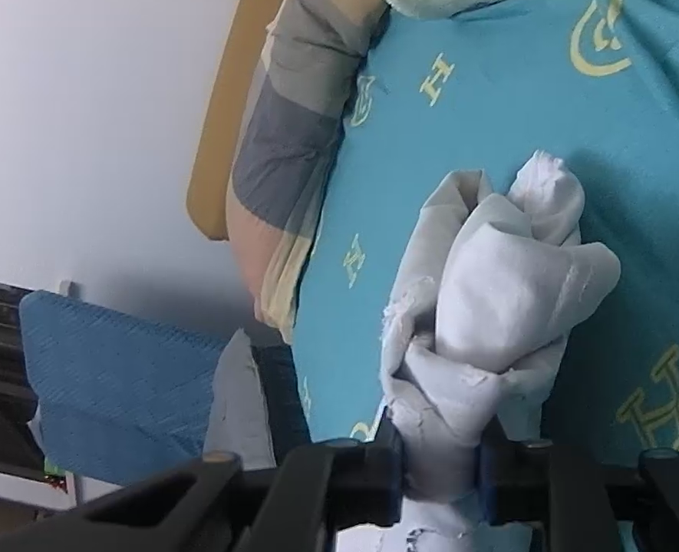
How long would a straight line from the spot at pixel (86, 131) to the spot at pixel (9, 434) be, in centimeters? 117.2 cm
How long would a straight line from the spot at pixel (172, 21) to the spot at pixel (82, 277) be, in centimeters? 64.0 cm
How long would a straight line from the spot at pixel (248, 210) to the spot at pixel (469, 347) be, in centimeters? 66.8 cm
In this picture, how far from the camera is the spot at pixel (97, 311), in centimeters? 112.5 cm
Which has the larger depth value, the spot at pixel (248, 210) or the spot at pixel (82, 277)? the spot at pixel (82, 277)
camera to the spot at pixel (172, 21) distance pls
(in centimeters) 101.6 cm
